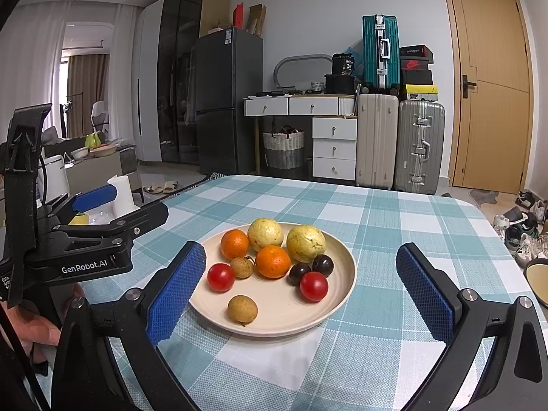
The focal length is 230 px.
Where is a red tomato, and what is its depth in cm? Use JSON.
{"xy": [314, 283], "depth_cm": 21.4}
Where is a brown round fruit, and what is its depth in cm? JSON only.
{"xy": [243, 310], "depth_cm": 17.8}
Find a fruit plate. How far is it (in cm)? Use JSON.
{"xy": [285, 312], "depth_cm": 20.3}
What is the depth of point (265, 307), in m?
0.209
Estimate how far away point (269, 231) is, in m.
0.285
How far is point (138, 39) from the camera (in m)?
2.263
